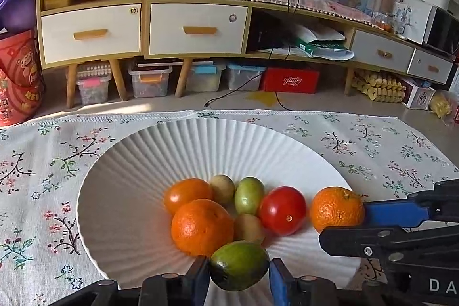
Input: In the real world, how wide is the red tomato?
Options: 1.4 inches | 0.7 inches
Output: 1.4 inches
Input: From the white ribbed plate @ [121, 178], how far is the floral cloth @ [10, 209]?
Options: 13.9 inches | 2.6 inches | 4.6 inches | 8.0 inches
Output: 4.6 inches
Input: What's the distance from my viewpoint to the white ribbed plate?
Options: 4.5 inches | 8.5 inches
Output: 8.5 inches
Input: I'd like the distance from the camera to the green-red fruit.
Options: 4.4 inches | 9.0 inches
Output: 9.0 inches
